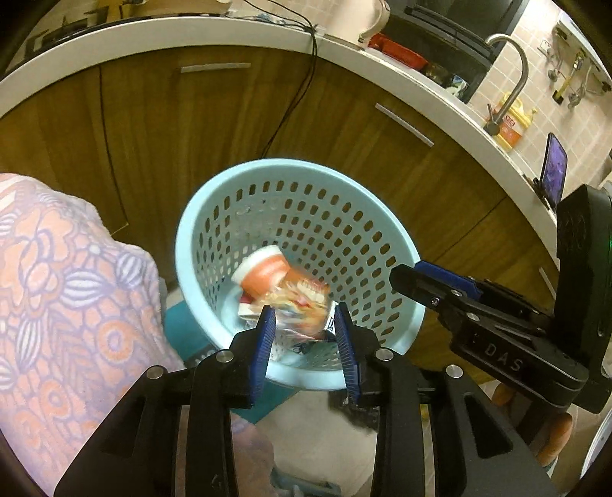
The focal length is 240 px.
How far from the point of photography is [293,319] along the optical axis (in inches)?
12.22

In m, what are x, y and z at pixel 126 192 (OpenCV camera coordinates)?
(-0.340, -0.116, 0.336)

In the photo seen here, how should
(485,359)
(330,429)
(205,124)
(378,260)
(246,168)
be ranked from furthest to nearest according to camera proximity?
(330,429)
(205,124)
(378,260)
(246,168)
(485,359)

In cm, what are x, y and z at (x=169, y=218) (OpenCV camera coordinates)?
(-33.0, -8.6, 49.4)

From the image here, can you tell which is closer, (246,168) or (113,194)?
(246,168)

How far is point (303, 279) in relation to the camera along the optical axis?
352 mm

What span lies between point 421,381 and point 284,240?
1.138ft

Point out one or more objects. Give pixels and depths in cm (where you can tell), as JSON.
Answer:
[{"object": "light blue perforated basket", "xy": [268, 168], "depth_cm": 27.7}, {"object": "tap", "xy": [524, 68]}, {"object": "phone", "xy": [555, 168]}]

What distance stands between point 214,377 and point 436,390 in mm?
76

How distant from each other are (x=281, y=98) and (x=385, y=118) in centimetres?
24.6

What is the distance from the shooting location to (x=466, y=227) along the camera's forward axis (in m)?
0.414

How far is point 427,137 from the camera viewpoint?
37.4 centimetres

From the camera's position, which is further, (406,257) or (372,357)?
(406,257)

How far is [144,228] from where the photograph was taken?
0.441 metres

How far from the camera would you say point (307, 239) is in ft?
1.292

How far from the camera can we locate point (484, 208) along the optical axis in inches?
14.40

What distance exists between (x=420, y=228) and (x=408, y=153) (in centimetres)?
17.1

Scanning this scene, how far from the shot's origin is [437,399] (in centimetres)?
6.1
